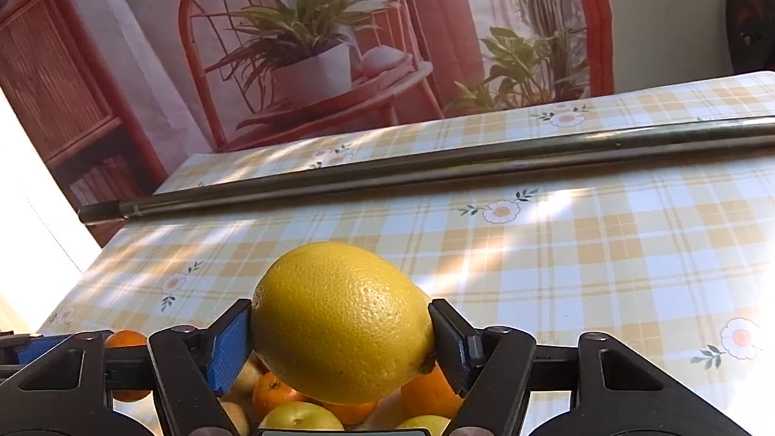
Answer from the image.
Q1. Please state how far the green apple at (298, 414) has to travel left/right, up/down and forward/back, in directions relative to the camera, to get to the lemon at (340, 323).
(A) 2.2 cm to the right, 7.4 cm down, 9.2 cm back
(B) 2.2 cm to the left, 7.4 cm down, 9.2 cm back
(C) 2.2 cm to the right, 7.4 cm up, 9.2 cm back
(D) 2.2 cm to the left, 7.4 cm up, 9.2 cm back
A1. C

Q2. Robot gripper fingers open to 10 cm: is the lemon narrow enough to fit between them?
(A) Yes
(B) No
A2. A

